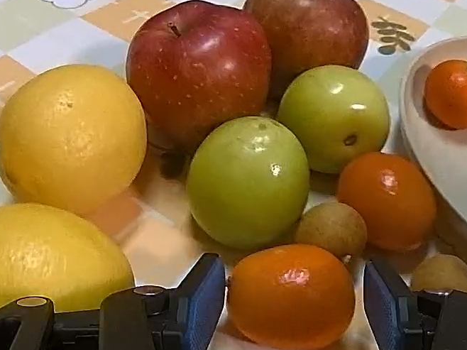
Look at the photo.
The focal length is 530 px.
Would a hand coming straight in from the left edge of the frame pass the green apple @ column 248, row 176's horizontal position before reaching the lemon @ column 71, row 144's? -> no
Splitting the image with a vertical line between the lemon and the green apple, is the green apple in the right or left part? -> right
